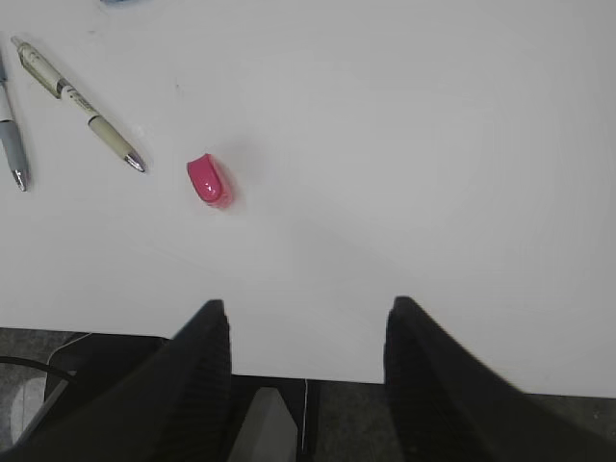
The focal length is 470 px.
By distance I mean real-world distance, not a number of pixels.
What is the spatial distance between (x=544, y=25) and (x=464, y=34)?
0.06 meters

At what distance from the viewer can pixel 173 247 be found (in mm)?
362

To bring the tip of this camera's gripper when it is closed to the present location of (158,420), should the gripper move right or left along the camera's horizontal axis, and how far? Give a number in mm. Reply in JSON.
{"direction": "left", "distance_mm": 21}

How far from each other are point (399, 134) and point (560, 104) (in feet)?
0.40

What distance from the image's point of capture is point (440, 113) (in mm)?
362

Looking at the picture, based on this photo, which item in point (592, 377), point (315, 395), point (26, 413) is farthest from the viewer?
point (26, 413)

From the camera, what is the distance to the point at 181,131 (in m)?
0.37

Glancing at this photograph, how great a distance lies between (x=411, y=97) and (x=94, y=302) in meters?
0.29

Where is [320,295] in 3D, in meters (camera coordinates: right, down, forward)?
(0.008, 0.062, 0.356)

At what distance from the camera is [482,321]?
0.35 metres

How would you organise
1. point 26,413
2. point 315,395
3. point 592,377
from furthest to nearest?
point 26,413 → point 315,395 → point 592,377

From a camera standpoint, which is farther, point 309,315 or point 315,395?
point 315,395

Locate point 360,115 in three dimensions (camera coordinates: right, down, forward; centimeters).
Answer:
(3.9, -7.5, 36.4)

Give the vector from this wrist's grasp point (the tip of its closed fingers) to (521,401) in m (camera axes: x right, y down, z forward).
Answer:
(0.034, 0.004, -0.047)

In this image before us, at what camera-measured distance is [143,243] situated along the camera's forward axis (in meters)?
0.36

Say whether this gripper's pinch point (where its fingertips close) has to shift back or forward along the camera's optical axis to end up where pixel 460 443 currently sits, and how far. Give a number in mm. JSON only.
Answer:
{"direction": "back", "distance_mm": 51}

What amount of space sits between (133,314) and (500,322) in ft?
0.90

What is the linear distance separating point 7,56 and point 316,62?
0.806 feet

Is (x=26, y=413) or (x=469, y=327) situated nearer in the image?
(x=469, y=327)

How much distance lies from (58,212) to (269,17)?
8.79 inches

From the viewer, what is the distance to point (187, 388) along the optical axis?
0.267 feet

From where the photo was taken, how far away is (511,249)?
353 millimetres

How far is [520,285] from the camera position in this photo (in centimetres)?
35.2

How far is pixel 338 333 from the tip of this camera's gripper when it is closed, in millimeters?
243

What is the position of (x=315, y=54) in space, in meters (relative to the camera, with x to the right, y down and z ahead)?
(0.004, -0.124, 0.369)

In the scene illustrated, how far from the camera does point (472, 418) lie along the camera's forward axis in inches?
2.72

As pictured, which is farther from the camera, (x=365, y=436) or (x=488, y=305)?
(x=365, y=436)
